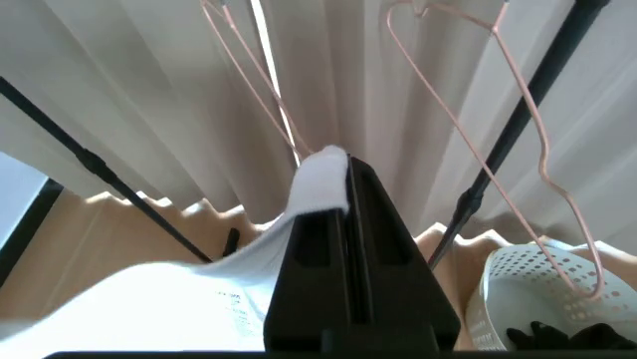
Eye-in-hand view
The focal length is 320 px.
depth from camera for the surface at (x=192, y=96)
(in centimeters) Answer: 80.6 centimeters
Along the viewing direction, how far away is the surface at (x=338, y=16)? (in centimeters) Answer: 56.9 centimeters
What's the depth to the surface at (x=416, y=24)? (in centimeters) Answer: 57.1 centimeters
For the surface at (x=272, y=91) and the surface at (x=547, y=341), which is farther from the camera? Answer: The surface at (x=547, y=341)
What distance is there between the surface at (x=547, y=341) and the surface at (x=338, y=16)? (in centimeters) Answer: 116.9 centimeters
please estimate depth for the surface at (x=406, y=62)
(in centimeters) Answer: 65.4 centimeters
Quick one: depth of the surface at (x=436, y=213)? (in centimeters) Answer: 113.7 centimeters
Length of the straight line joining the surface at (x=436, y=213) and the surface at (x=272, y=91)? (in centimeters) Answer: 72.2 centimeters
